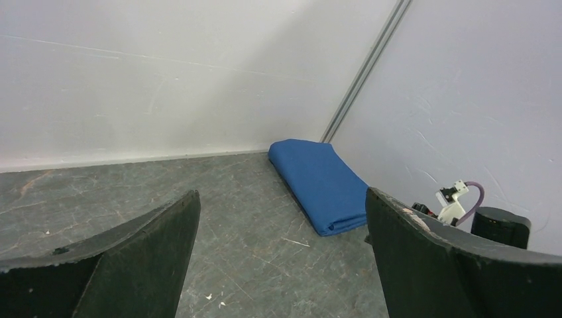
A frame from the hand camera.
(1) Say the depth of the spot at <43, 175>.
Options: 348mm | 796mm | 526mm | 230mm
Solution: 526mm
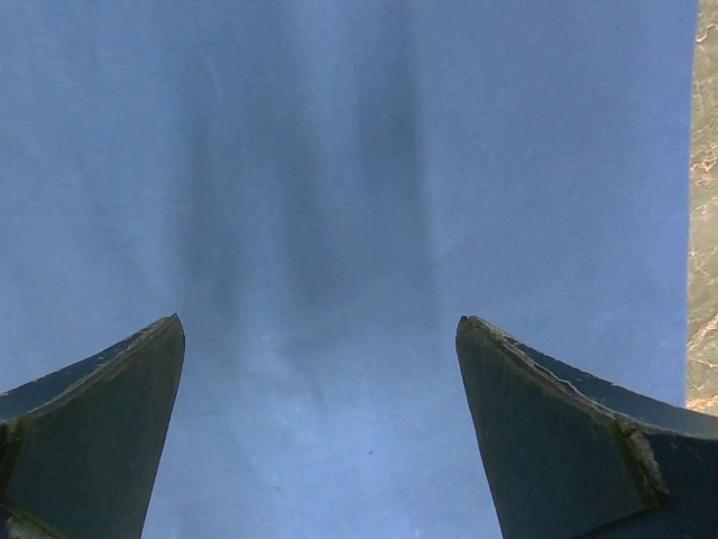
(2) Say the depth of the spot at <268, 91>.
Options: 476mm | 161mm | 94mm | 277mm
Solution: 161mm
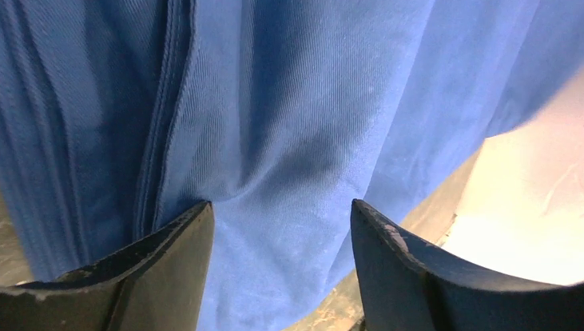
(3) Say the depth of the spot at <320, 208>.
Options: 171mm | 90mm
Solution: 171mm
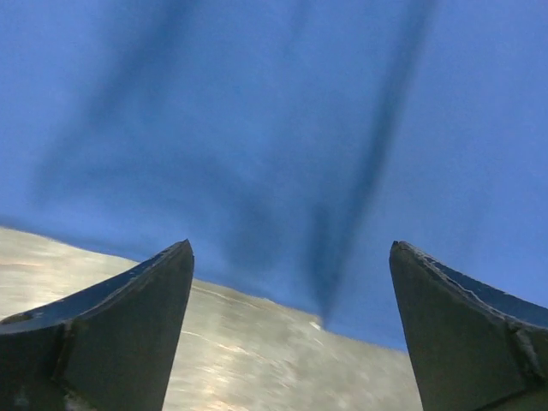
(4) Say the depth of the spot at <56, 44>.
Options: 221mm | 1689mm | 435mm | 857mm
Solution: 221mm
